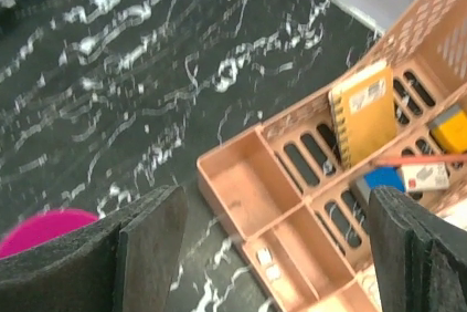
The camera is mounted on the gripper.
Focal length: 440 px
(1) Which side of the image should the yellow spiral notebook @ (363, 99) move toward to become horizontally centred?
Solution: left
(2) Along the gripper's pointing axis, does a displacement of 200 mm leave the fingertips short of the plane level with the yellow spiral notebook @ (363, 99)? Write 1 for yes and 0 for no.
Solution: 1
